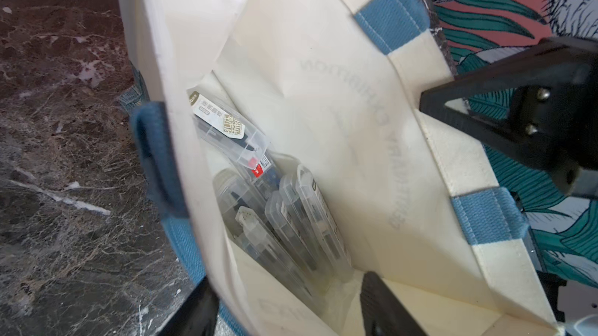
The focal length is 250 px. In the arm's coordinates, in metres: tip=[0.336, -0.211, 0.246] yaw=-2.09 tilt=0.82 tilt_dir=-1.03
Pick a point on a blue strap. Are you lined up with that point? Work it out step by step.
Blue strap: pixel (493, 220)
Going straight down, the gripper lands at: (197, 231)
Error right in the picture ≈ 0.176 m
Error up in the picture ≈ 0.015 m
Picture right, in the arm's axes = (cos(yaw), sin(yaw)) = (cos(-2.09), sin(-2.09)) = (-0.496, -0.868)
Picture up, in the arm's axes = (-sin(yaw), cos(yaw)) = (0.868, -0.496)
Move = error right * picture right + error up * picture up = 0.176 * (-0.496, -0.868) + 0.015 * (0.868, -0.496) = (-0.074, -0.160) m
Target = tip + move = (0.336, -0.211) + (-0.074, -0.160) = (0.262, -0.371) m
Distance to move = sqrt((-0.074)^2 + (-0.160)^2) = 0.176 m
Lined up (within 0.02 m)? 0.176 >= 0.02, so no
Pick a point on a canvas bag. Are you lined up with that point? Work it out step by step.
Canvas bag: pixel (259, 22)
Going straight down, the gripper lands at: (197, 231)
Error right in the picture ≈ 0.012 m
Error up in the picture ≈ 0.159 m
Picture right, in the arm's axes = (cos(yaw), sin(yaw)) = (cos(-2.09), sin(-2.09)) = (-0.496, -0.868)
Picture up, in the arm's axes = (-sin(yaw), cos(yaw)) = (0.868, -0.496)
Move = error right * picture right + error up * picture up = 0.012 * (-0.496, -0.868) + 0.159 * (0.868, -0.496) = (0.132, -0.089) m
Target = tip + move = (0.336, -0.211) + (0.132, -0.089) = (0.468, -0.300) m
Distance to move = sqrt(0.132^2 + (-0.089)^2) = 0.159 m
Lined up (within 0.02 m)? 0.159 >= 0.02, so no
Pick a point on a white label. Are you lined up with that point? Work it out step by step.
White label: pixel (204, 109)
Going straight down, the gripper lands at: (197, 231)
Error right in the picture ≈ -0.011 m, after correcting for the viewing angle (in raw pixels, the point is right of the landing spot)
Error up in the picture ≈ 0.117 m
Picture right, in the arm's axes = (cos(yaw), sin(yaw)) = (cos(-2.09), sin(-2.09)) = (-0.496, -0.868)
Picture up, in the arm's axes = (-sin(yaw), cos(yaw)) = (0.868, -0.496)
Move = error right * picture right + error up * picture up = -0.011 * (-0.496, -0.868) + 0.117 * (0.868, -0.496) = (0.107, -0.048) m
Target = tip + move = (0.336, -0.211) + (0.107, -0.048) = (0.443, -0.259) m
Distance to move = sqrt(0.107^2 + (-0.048)^2) = 0.117 m
Lined up (within 0.02 m)? 0.117 >= 0.02, so no
